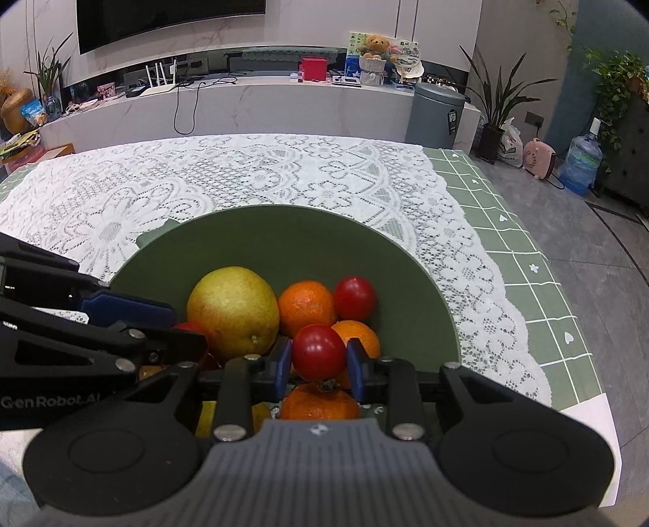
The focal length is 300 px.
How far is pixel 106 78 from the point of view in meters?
1.33

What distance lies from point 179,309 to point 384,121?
152.3cm

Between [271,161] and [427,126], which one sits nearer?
[271,161]

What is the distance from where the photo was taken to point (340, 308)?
20.1cm

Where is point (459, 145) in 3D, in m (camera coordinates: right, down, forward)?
(0.788, -0.722, 1.481)

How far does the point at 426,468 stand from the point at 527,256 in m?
0.37

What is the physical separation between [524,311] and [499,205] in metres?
0.21

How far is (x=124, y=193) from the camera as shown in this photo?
0.36 m

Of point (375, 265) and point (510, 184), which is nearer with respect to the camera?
point (375, 265)

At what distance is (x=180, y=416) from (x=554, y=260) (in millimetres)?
1383

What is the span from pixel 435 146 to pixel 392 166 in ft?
3.40

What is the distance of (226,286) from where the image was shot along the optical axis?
181 millimetres

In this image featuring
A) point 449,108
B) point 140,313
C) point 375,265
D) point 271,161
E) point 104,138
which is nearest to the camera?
point 140,313

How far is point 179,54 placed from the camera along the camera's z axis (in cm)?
128.2

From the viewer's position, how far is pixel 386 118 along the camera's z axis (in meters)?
1.40

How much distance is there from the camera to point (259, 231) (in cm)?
20.9

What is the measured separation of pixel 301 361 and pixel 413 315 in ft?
0.25

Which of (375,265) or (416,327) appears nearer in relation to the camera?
(416,327)

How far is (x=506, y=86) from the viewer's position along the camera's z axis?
124.9cm

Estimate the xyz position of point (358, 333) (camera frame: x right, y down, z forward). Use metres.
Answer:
(0.023, 0.037, 0.181)

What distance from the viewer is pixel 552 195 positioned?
141.9 centimetres

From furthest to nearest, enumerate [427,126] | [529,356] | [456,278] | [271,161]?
[427,126], [271,161], [456,278], [529,356]

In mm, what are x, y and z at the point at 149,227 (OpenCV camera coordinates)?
(-198, -53, 311)
